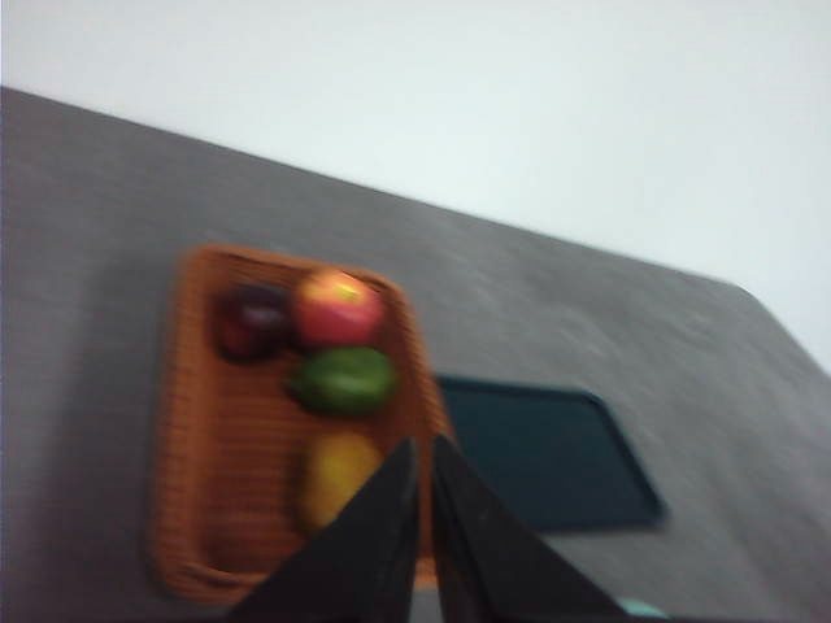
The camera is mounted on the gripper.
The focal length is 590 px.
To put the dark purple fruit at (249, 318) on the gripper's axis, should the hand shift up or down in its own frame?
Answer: down
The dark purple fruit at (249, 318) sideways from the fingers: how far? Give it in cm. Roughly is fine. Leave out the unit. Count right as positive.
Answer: -13
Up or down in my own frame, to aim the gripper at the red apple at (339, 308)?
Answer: down
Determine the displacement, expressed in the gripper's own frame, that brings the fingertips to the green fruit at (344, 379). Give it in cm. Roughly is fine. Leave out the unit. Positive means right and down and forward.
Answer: -6, 13, 29
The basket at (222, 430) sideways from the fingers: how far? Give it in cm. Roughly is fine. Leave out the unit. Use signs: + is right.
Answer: -15
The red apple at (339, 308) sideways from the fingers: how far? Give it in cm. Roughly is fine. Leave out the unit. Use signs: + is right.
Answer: -7
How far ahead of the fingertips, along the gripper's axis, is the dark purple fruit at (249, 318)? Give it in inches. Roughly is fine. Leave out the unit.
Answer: 12
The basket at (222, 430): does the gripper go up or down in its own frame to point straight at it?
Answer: down
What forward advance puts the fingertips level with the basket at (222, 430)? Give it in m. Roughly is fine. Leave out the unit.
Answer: 0.26
